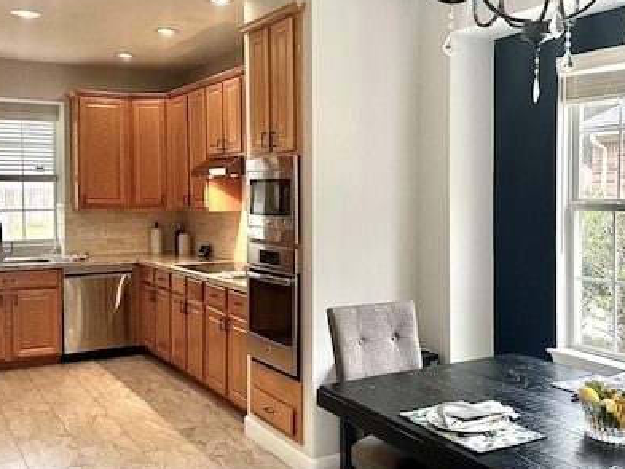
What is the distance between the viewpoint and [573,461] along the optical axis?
1832 mm

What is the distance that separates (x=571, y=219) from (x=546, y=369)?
104 centimetres

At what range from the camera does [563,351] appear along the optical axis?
11.3ft

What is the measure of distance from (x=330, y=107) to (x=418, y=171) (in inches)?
25.5

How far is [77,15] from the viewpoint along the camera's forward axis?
4.90 m

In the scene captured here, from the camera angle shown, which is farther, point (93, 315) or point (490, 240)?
point (93, 315)

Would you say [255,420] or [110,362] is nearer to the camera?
[255,420]

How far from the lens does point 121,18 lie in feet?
16.3

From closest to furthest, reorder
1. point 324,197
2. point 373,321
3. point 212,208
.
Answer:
point 373,321 → point 324,197 → point 212,208

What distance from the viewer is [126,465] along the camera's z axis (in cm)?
399

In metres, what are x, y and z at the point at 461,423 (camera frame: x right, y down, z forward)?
(0.44, 0.56, 2.10)

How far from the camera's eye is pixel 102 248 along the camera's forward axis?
703 cm

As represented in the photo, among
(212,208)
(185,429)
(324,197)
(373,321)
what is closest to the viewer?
(373,321)

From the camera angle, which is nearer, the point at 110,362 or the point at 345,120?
the point at 345,120

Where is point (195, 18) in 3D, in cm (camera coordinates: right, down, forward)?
(-79, -147, 493)

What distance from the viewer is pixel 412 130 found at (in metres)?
3.91

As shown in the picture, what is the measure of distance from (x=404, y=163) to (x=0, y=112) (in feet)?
14.3

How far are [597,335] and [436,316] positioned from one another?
2.81ft

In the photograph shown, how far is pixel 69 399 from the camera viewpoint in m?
5.29

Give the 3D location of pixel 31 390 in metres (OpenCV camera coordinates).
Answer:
(-2.06, 1.14, 5.57)

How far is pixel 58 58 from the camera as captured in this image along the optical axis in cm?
651

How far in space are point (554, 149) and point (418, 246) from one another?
3.04 feet

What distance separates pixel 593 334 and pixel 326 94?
5.88 ft
